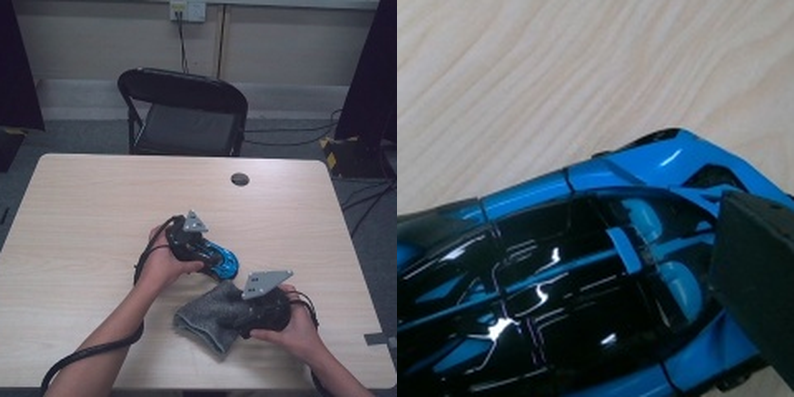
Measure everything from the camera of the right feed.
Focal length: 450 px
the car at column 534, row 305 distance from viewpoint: 8.6 centimetres.
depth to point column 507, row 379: 8.1 centimetres.
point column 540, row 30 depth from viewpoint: 19.2 centimetres.
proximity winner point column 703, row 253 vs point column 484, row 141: Point column 703, row 253.
